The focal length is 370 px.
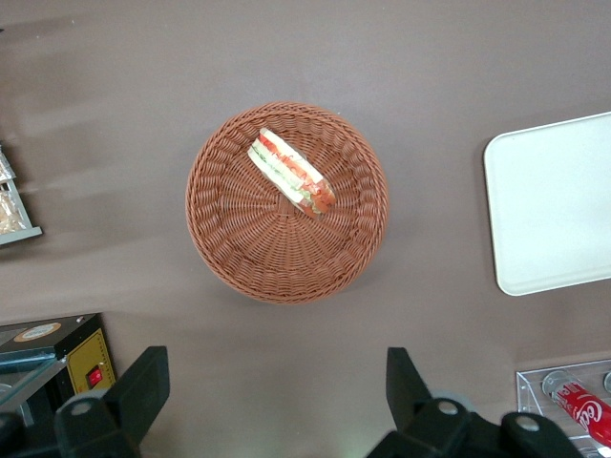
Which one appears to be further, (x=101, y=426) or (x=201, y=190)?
(x=201, y=190)

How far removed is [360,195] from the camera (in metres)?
0.567

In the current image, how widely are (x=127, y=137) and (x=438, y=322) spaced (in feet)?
1.925

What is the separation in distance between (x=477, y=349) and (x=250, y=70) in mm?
591

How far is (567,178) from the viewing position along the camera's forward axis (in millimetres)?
580

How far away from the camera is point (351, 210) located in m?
0.579

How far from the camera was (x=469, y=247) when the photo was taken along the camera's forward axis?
1.979ft

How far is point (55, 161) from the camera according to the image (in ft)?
1.889

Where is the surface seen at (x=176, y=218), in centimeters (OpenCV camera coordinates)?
(-21.2, -2.4, 59.3)

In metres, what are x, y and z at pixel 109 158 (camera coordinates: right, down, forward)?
(-0.310, -0.117, 0.575)

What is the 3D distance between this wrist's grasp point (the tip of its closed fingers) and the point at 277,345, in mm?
493

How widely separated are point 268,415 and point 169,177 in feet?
1.464

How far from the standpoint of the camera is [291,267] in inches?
23.50

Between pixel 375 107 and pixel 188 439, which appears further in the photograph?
pixel 188 439

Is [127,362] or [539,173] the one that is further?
[127,362]

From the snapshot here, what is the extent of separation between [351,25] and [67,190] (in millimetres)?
507

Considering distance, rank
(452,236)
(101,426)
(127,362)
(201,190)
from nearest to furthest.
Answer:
(101,426) → (201,190) → (452,236) → (127,362)

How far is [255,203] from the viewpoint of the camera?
1.893ft

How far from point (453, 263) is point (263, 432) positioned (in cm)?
45.1

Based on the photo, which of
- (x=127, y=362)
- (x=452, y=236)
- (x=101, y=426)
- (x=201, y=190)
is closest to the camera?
(x=101, y=426)

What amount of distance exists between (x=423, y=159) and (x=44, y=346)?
60.8cm

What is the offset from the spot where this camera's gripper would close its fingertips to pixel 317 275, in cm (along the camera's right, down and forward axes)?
(2.7, 1.3, 42.5)

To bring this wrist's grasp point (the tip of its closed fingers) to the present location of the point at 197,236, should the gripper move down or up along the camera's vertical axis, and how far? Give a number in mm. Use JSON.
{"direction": "up", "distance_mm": 49}

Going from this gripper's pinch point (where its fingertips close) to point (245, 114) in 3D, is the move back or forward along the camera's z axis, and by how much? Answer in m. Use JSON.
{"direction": "forward", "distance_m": 0.348}

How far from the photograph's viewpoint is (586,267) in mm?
608

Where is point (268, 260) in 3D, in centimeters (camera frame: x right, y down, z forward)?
(-6.3, 4.2, 59.6)

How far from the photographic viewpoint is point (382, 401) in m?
0.656
